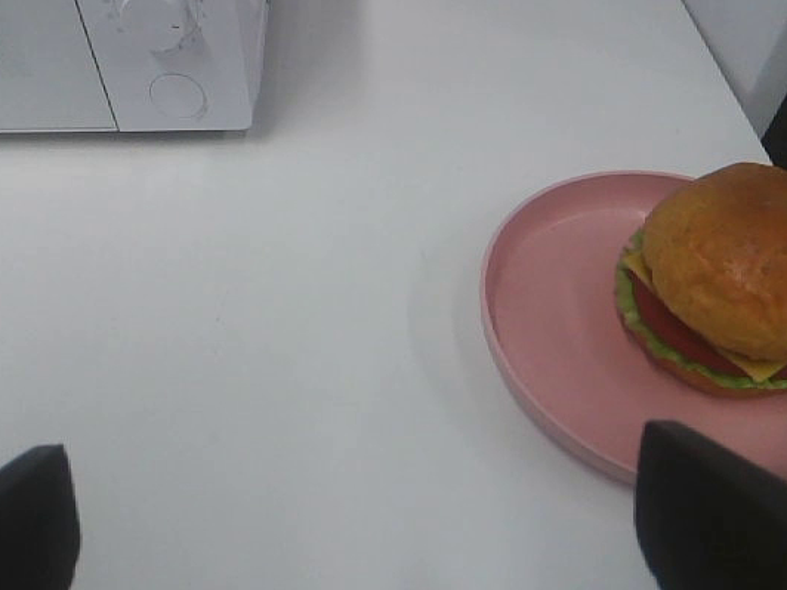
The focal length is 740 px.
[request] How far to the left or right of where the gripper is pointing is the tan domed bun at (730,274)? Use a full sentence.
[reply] Relative to the jaws, the side-to-side position of the tan domed bun at (730,274) is 177 mm to the right.
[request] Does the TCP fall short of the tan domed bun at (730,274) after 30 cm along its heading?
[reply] no
